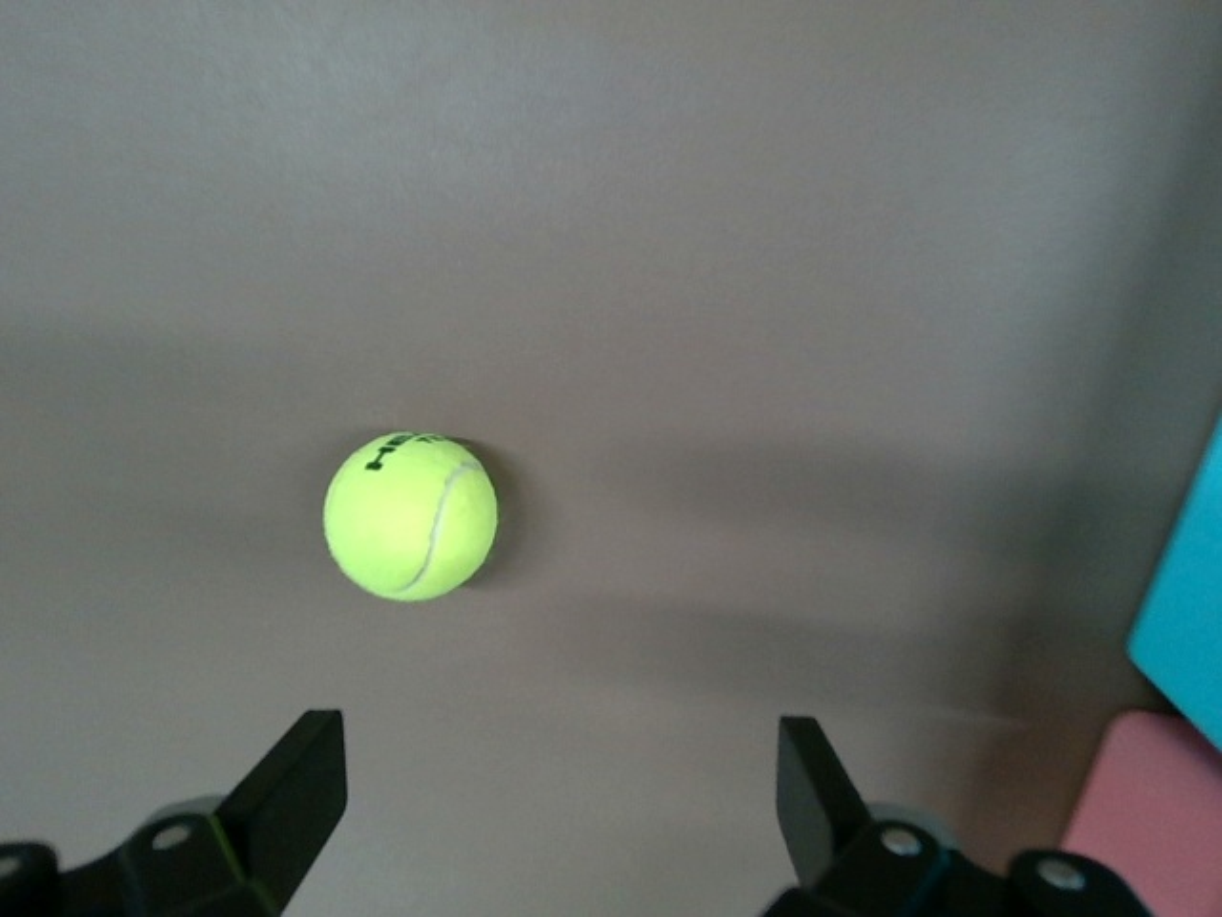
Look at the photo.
If the image is split into two equal columns numbered 0 and 1 from the left, which holds the pink box located at (1152, 826), column 1 or column 0?
a) column 1
b) column 0
Answer: a
Going by the picture, should the pink box located at (1152, 826) be shifted left or right to make it more off-centre?
a) right
b) left
Answer: a
Should a rope on the yellow-green tennis ball be pulled leftwards to centre it in the frame?
a) yes
b) no
Answer: b
